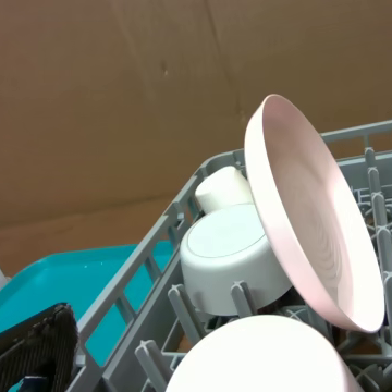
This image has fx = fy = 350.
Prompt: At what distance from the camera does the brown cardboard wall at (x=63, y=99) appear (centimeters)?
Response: 69.4 cm

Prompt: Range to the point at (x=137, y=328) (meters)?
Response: 0.299 m

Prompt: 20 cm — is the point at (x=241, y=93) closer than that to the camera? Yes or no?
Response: no

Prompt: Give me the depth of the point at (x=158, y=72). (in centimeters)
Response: 60.5 cm

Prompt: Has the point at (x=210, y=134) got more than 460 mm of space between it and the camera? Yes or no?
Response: yes

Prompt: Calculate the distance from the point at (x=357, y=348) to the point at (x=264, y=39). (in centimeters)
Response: 44.4 cm

